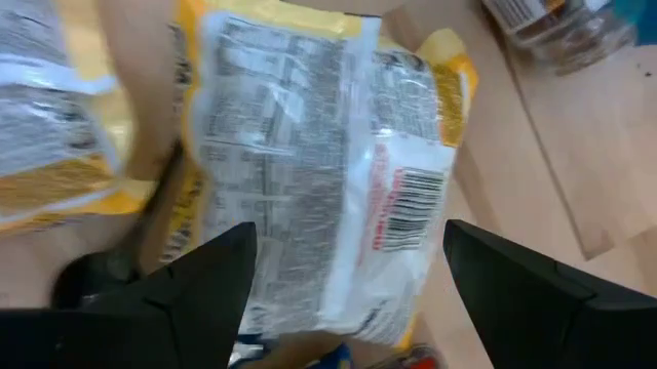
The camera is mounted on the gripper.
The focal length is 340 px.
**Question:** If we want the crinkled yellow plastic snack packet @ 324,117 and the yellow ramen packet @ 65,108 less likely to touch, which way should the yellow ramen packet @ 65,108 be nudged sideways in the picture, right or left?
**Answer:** Left

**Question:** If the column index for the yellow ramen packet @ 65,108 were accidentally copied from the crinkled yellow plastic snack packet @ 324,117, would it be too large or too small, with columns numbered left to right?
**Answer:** Too large

